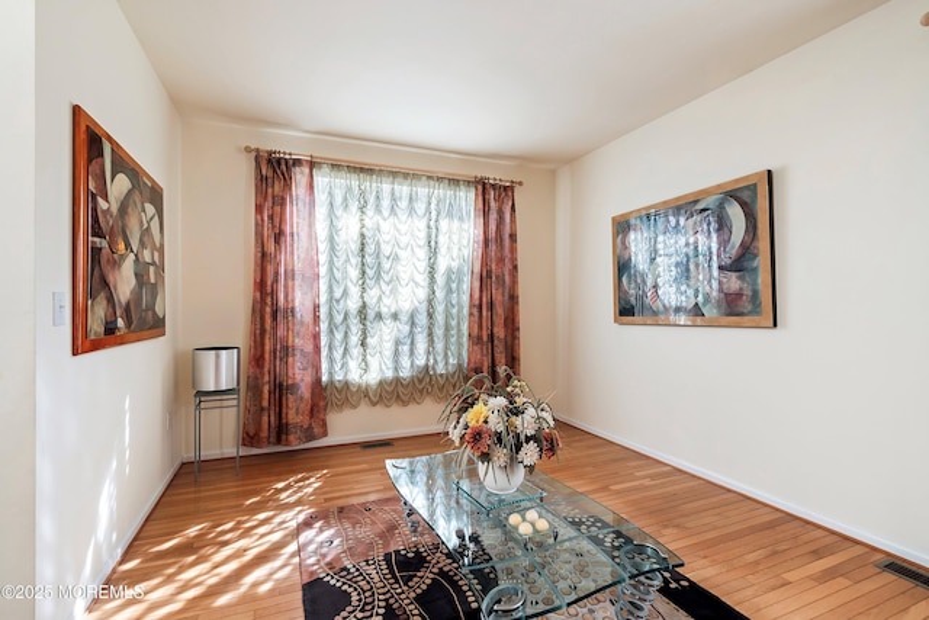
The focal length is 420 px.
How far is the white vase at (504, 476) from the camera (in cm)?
199.4
